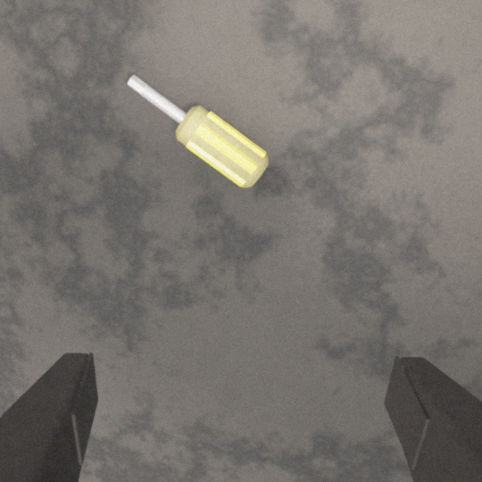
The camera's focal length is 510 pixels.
For this frame, decide whether the end effector is aligned with the spot at pixel [73, 136] to within 50 millimetres. Yes or no?
No

I want to know the distance between the gripper fingertips and the screwdriver. [millimeters] Roughly is fine.
191 millimetres

How far apart sideways are the gripper tips and the spot at pixel [182, 388], and in what direction? [millimeters] Roughly is fine.
Left by 24 millimetres

Distance the end effector must still advance to draw level with the spot at pixel [182, 388]? [millimeters] Roughly is fine.
215 millimetres

